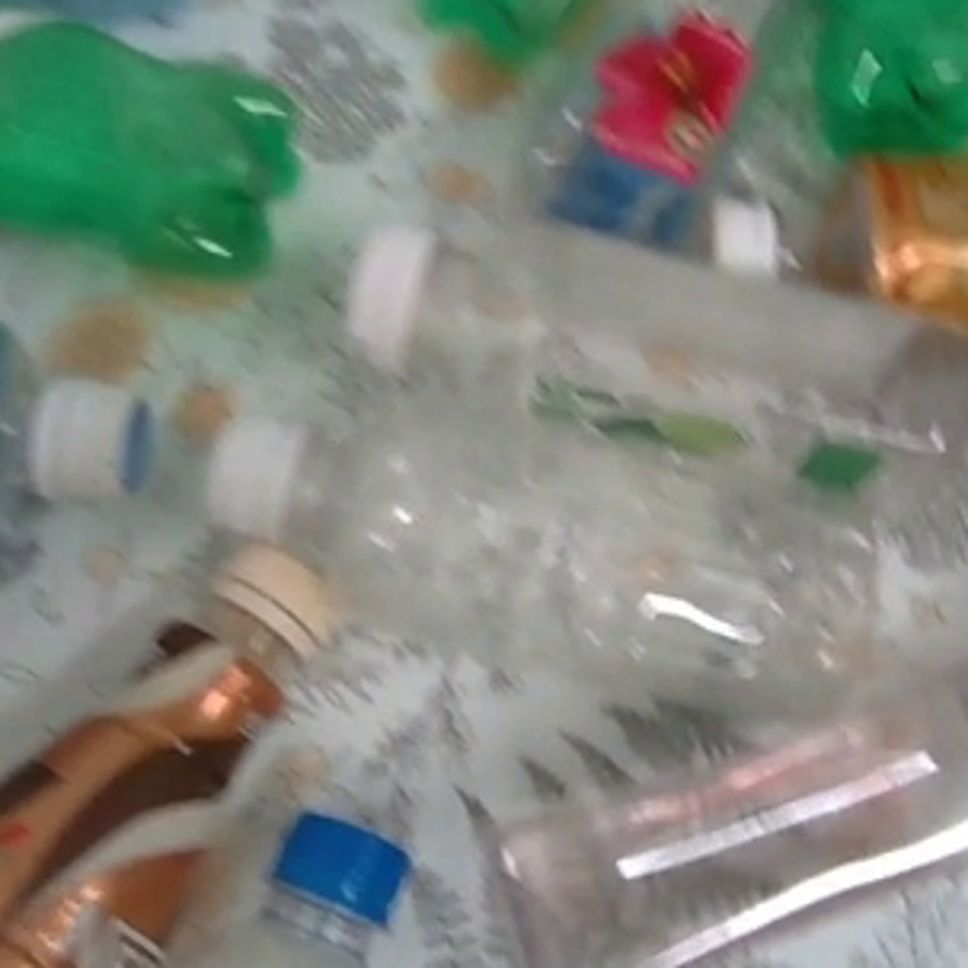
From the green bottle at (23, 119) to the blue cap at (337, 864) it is 20cm.
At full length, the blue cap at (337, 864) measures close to 3cm.
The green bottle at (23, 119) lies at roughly 33cm from the camera.
